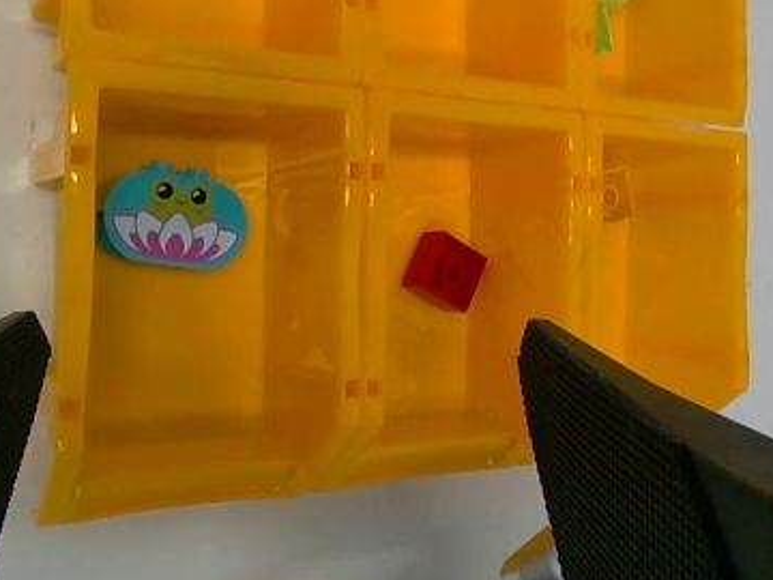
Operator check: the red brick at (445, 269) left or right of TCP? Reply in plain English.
right
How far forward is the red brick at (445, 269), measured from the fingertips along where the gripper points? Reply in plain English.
Around 173mm forward.
